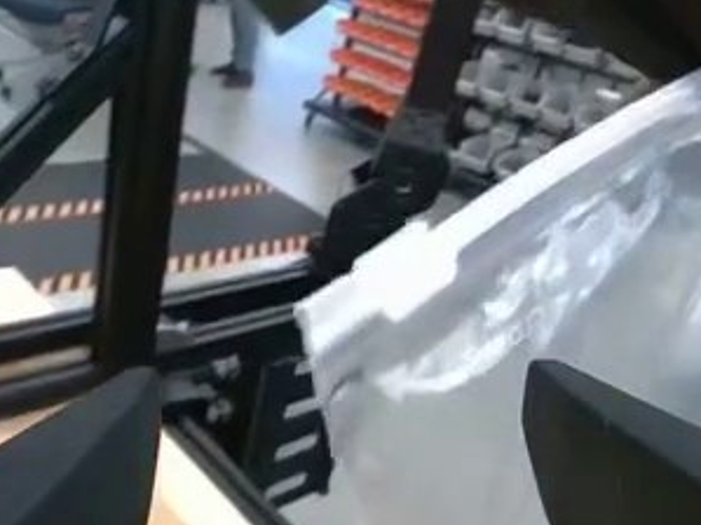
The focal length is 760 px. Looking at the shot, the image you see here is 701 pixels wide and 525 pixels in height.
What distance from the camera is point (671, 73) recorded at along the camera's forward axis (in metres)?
0.17

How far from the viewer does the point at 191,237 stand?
272.6 cm

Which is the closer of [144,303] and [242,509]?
[242,509]

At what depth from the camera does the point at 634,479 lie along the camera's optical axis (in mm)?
82

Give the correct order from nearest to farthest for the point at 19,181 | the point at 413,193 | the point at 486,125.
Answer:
the point at 19,181
the point at 413,193
the point at 486,125

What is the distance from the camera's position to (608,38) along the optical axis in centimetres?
16.8

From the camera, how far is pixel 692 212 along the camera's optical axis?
0.561ft

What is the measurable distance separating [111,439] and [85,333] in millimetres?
456

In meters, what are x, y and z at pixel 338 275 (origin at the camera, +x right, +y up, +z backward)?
(-0.012, -0.011, -0.671)

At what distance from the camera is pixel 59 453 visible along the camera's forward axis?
0.07 m

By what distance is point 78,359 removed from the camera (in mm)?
491

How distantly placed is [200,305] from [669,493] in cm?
52.9

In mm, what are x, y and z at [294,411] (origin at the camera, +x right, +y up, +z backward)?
(-49, -124, -632)

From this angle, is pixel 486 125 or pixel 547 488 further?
pixel 486 125

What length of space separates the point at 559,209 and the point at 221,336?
42.9 cm

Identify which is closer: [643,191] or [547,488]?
[547,488]

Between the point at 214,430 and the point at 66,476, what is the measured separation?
1.847ft

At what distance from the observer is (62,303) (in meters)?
0.55

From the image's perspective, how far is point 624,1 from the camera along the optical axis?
161 mm

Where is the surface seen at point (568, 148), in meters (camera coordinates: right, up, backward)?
(0.041, 0.022, -0.150)

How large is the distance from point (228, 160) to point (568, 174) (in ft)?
11.47

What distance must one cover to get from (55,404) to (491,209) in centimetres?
40.3

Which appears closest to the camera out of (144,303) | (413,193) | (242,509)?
(242,509)
